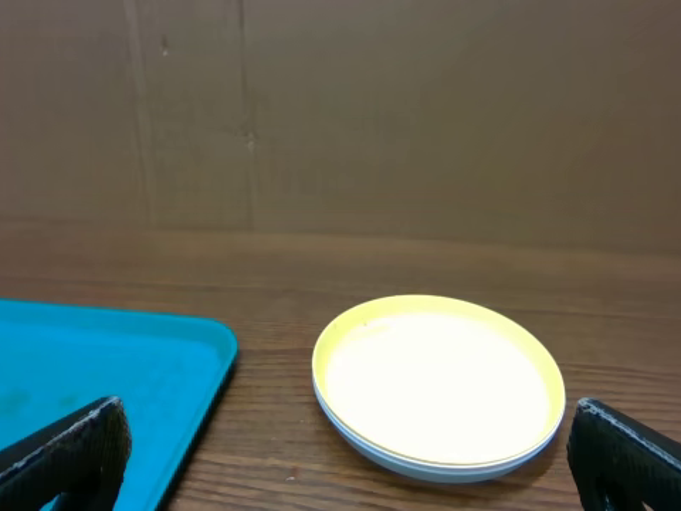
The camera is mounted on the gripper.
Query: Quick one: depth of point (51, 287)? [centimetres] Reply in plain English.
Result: 49.4 cm.
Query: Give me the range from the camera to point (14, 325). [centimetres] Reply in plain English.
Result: Approximately 42.5 cm.
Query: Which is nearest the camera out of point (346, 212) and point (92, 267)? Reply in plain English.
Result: Pretty sure it's point (92, 267).
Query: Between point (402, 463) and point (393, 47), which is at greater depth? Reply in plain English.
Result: Point (393, 47), I'd say.
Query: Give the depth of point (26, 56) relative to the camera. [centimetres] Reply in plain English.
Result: About 57.4 cm from the camera.
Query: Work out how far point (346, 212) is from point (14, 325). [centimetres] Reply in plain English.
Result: Looks like 38.4 cm.
